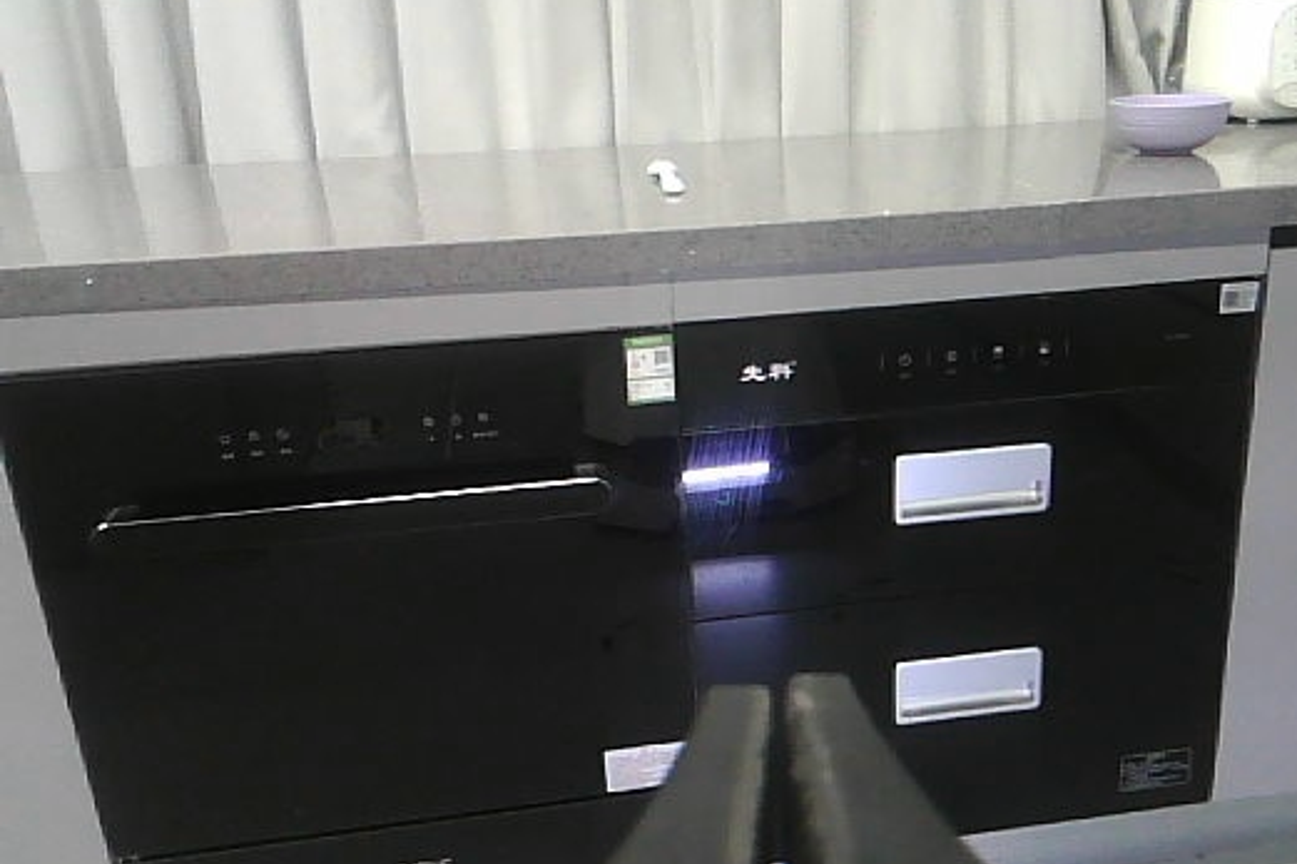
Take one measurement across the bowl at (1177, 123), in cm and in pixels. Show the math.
Physical span ≈ 11.5 cm
Edges: (1114, 123), (1223, 123)
Apparent span = 1223 − 1114 = 109 px
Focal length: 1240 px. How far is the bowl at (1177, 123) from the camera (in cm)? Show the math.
Depth = focal length × physical span ÷ apparent span = 1240 × 11.5 ÷ 109 = 130.8 cm
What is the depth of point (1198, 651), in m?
1.380
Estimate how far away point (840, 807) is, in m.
0.093
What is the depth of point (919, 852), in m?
0.087
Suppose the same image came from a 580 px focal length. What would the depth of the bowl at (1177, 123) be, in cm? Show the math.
Depth = focal length × physical span ÷ apparent span = 580 × 11.5 ÷ 109 = 61.2 cm
